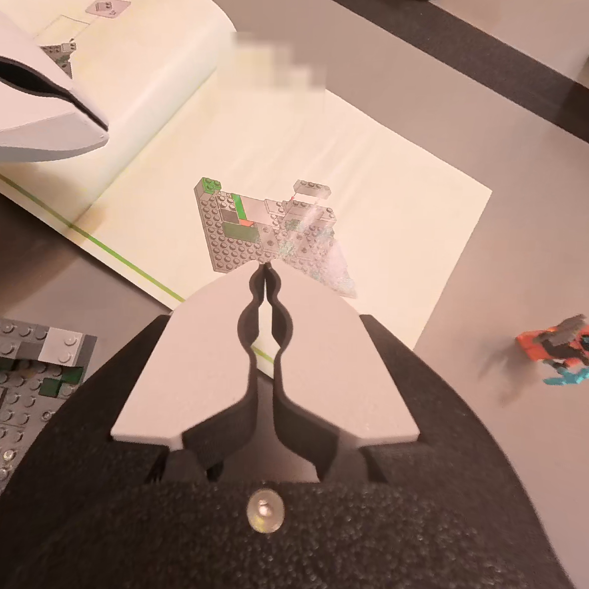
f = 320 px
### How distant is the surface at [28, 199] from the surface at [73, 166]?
3 cm

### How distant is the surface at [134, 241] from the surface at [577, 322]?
22 cm

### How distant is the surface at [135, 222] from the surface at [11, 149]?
8 cm

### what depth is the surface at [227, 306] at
10 cm

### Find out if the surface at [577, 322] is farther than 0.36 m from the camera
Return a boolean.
false

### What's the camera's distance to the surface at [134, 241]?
17 cm

